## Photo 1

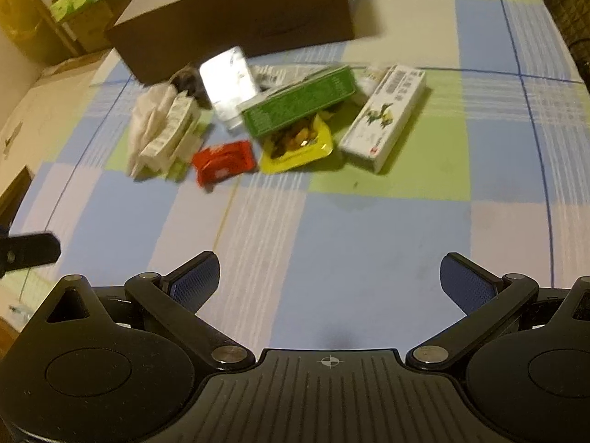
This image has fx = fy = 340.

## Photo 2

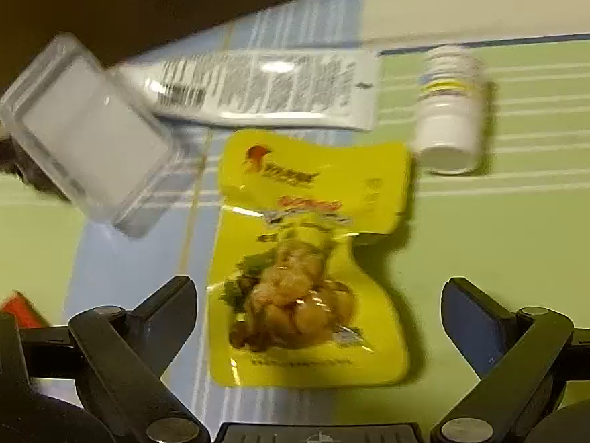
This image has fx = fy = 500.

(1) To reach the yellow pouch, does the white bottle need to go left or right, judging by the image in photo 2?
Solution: Left
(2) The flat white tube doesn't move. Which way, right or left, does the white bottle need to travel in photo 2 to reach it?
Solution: Left
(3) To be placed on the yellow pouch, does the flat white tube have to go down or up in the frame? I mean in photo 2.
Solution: Down
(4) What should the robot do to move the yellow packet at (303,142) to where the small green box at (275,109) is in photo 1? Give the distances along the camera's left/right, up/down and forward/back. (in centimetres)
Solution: Left by 2.5 centimetres, up by 3.0 centimetres and back by 1.4 centimetres
